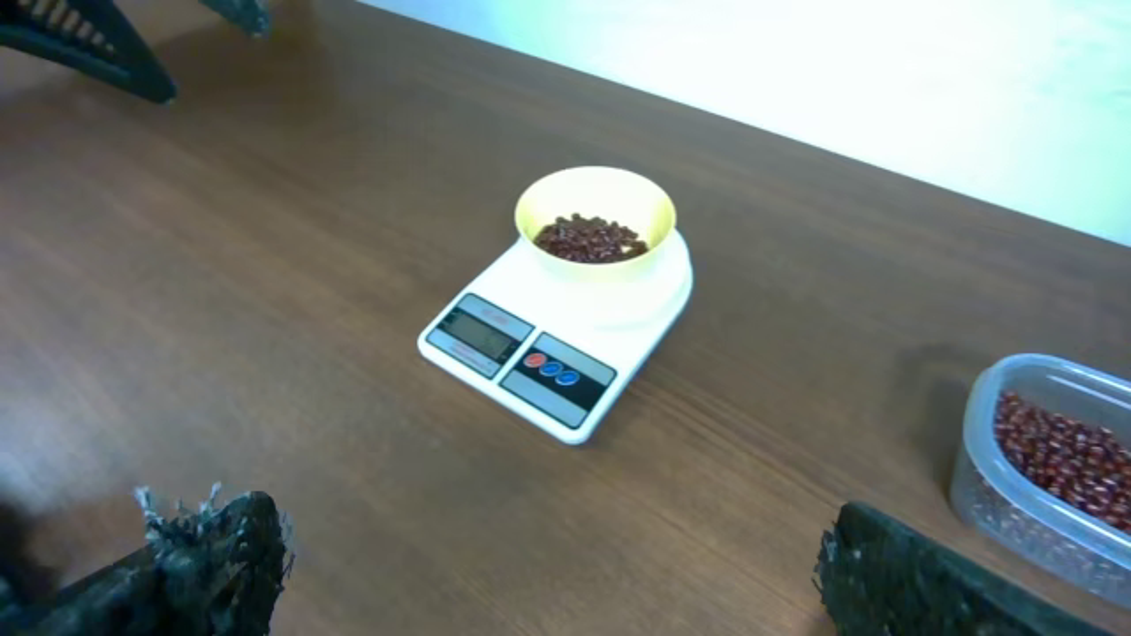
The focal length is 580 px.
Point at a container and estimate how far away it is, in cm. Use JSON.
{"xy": [1043, 529], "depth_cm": 31.3}
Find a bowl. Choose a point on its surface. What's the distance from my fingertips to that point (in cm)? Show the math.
Where the fingertips would meet: pixel (559, 527), depth ~ 9.5 cm
Bowl: pixel (591, 191), depth ~ 48.2 cm
Ahead = object depth - fingertip depth = 48.2 - 9.5 = 38.7 cm
Right of the fingertips ~ 2.6 cm
Down from the fingertips ~ -14.0 cm
Straight-line distance = sqrt(ahead**2 + right**2 + down**2) = sqrt(38.7**2 + 2.6**2 + (-14.0)**2) = 41.2 cm
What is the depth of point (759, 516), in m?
0.364
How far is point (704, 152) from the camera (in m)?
0.652
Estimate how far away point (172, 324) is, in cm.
47.4
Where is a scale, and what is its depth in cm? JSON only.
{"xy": [548, 338], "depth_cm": 43.4}
